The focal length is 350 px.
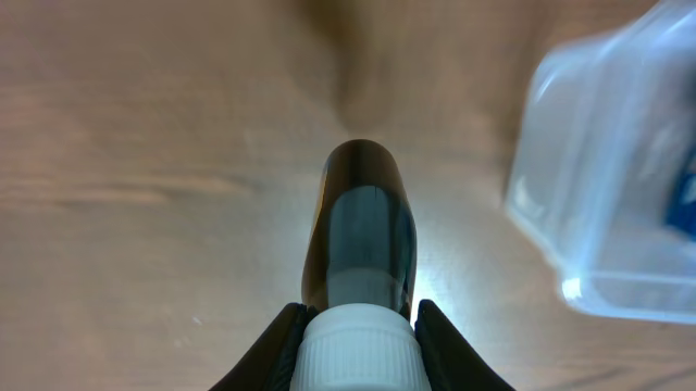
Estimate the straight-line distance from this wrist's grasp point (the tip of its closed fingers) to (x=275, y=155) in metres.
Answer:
0.169

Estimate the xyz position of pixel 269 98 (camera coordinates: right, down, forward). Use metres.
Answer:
(-0.054, -0.065, 0.234)

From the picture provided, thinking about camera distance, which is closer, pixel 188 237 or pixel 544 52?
pixel 544 52

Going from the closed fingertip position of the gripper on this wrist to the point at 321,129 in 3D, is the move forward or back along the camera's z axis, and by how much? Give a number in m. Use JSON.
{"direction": "forward", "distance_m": 0.144}

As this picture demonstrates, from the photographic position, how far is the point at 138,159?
24.6cm

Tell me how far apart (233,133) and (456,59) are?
0.155m

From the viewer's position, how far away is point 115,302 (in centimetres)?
27.8

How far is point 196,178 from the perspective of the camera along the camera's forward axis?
250mm

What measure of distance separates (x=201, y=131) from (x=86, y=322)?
7.47 inches

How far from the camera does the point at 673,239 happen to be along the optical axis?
260 mm

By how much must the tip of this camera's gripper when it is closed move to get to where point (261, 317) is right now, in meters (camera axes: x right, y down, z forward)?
(-0.070, 0.063, 0.186)

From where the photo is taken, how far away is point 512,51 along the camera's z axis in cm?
22.5

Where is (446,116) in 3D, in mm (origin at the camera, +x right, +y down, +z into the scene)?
(65, -53, 237)

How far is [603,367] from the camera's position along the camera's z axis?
29.4 cm

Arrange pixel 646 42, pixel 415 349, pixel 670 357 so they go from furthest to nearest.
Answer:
pixel 670 357, pixel 646 42, pixel 415 349

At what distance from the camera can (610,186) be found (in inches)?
9.83

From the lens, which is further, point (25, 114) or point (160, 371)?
point (160, 371)

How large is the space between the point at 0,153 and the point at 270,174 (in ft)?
0.621

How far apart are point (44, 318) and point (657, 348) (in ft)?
1.645

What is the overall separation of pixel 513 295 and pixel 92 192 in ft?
1.067

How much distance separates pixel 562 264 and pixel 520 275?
0.033m

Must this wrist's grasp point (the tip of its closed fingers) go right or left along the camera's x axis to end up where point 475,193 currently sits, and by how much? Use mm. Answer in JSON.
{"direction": "right", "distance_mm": 91}

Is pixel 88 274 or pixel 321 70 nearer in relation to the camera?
pixel 321 70

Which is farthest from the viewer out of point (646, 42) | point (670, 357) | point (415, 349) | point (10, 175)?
point (670, 357)

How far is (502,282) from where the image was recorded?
272mm

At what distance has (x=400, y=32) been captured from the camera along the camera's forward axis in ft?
0.728

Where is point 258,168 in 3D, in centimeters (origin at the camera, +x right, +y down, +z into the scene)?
(-6.4, -1.9, 24.7)
